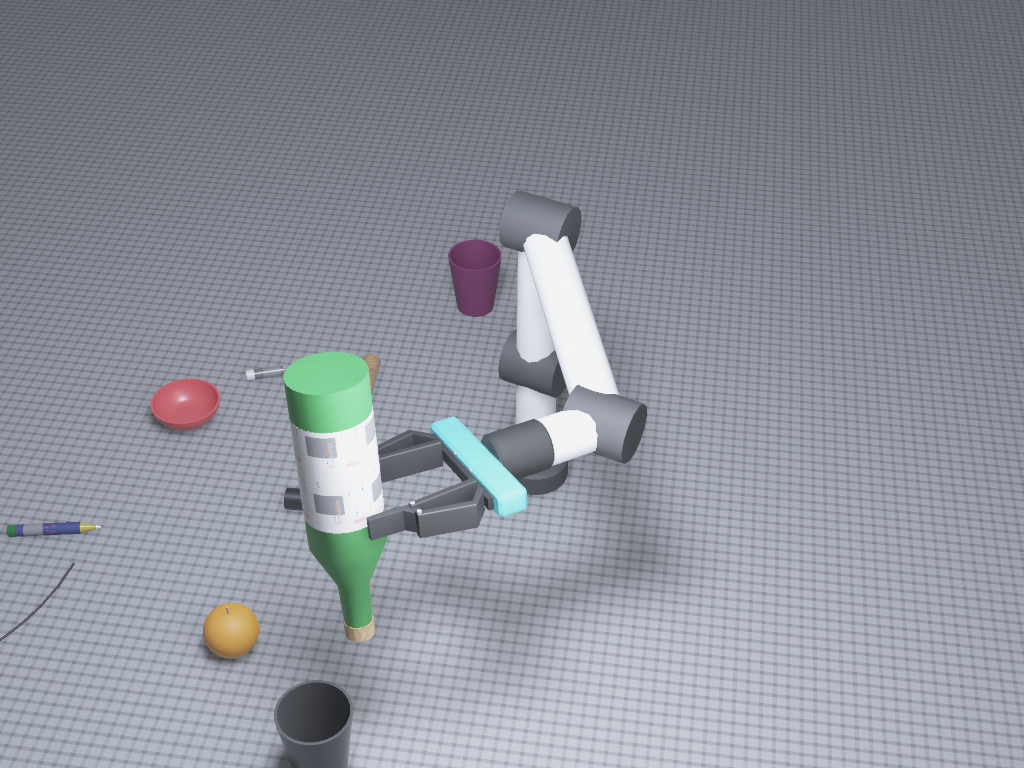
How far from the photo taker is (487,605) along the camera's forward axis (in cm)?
169.7

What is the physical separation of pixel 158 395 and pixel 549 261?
63.9cm

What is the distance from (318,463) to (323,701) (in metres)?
0.32

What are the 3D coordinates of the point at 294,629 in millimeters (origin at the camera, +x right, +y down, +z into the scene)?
(-247, 279, 1668)

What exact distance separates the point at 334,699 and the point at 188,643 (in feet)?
0.78

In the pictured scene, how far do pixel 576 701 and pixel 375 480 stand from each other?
0.40 metres

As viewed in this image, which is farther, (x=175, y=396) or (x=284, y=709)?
(x=175, y=396)

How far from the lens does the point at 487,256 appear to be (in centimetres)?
210.0

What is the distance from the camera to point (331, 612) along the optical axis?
1687 millimetres

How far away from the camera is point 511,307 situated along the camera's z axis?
83.53 inches

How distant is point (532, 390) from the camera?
5.706ft

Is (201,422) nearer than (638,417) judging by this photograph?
No

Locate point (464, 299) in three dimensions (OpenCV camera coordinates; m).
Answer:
(-0.067, -0.120, 2.084)

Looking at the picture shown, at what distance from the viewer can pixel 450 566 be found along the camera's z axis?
174.2cm

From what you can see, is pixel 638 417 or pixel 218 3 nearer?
pixel 638 417

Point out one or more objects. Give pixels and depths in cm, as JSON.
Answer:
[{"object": "marker", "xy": [49, 529], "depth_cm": 176.7}, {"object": "bottle", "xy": [338, 475], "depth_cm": 132.6}]

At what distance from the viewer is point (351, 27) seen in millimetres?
2770

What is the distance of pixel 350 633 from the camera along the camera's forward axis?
145.3cm
